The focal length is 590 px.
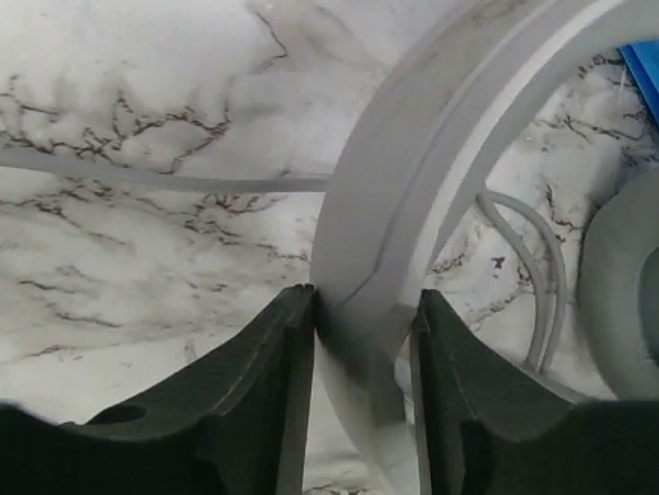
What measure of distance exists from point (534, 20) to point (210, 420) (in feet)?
0.33

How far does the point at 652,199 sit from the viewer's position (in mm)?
210

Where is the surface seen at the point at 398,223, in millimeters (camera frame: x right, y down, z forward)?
(14, -5, 120)

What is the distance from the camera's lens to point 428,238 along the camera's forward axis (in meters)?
0.12

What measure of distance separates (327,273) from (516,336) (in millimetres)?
141

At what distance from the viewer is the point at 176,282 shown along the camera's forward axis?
18.9cm

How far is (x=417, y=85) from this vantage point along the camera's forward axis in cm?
13.0

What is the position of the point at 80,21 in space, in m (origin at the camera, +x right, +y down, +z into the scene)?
(-0.063, -0.058, 0.155)

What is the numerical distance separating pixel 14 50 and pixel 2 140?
23mm

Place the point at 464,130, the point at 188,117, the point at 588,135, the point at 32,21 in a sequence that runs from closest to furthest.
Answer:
1. the point at 464,130
2. the point at 32,21
3. the point at 188,117
4. the point at 588,135

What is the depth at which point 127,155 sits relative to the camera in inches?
6.72

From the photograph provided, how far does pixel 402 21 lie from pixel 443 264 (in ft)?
0.29

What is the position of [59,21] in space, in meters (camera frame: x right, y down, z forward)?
(-0.068, -0.057, 0.153)

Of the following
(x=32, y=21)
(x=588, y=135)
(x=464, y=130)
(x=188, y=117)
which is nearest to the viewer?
(x=464, y=130)

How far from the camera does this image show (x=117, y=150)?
6.66 inches

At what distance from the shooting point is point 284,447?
0.332 feet

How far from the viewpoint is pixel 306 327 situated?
12.5cm

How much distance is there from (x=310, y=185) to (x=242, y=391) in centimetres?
11.7

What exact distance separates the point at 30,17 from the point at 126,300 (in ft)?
0.27

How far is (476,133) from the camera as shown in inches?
4.44

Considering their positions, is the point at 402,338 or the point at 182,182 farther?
the point at 182,182

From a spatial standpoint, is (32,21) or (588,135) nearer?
(32,21)

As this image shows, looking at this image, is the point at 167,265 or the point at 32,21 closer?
the point at 32,21
